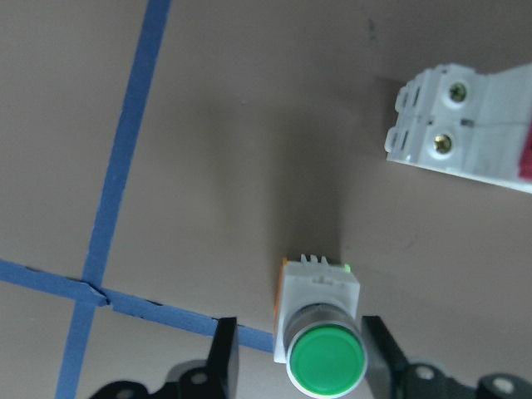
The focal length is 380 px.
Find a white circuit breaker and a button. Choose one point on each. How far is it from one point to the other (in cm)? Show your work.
White circuit breaker: at (465, 134), depth ≈ 13.1 cm
Button: at (320, 332), depth ≈ 12.2 cm
Offset across the image ≈ 8.2 cm
Depth offset = 13.1 - 12.2 = 0.9 cm
Straight-line distance = sqrt(offset across the image^2 + depth offset^2) = sqrt(8.2^2 + 0.9^2) = 8.2 cm
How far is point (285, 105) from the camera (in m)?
0.171
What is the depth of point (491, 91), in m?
0.125
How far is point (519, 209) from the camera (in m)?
0.179
